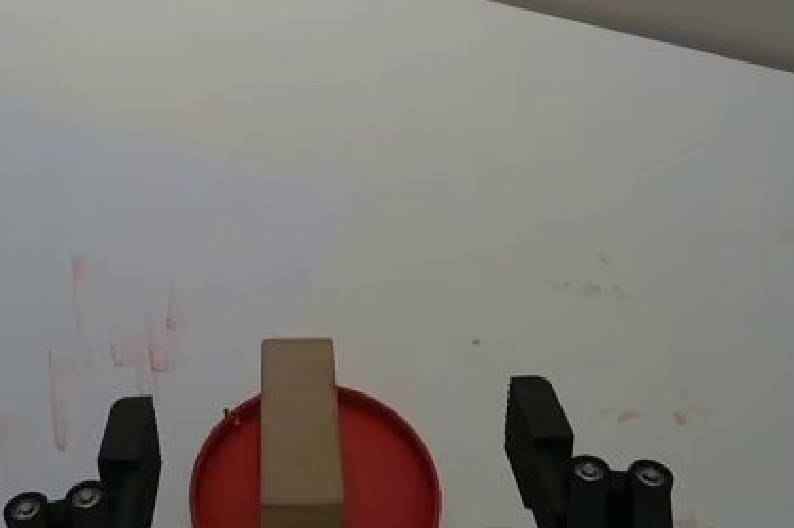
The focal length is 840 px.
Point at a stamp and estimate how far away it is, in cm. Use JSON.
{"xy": [298, 448], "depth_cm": 18.5}
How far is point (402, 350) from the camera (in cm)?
26.5
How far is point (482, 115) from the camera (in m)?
0.357
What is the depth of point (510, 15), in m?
0.421
